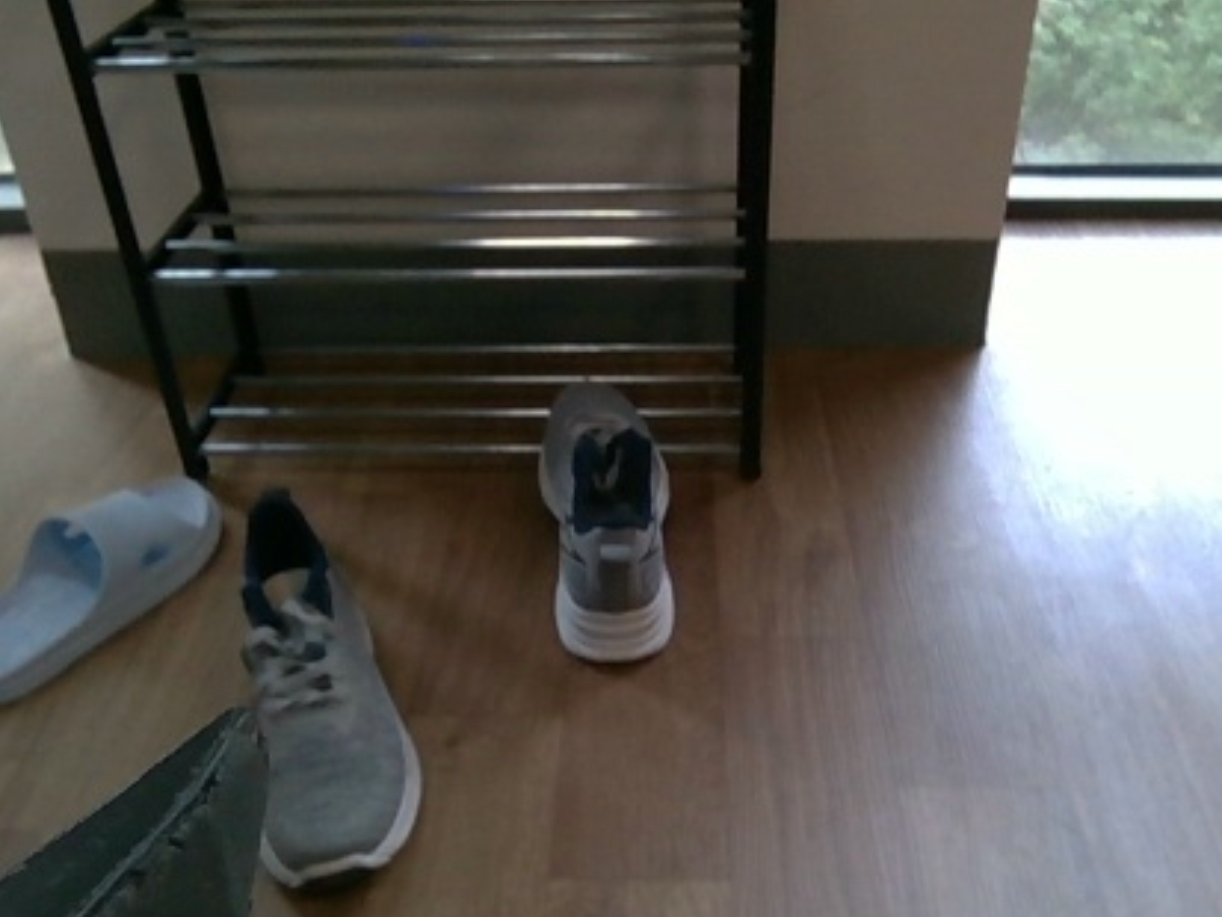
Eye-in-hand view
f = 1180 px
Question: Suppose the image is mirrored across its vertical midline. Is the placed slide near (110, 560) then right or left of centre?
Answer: right

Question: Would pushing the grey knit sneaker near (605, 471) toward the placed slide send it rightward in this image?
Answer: no

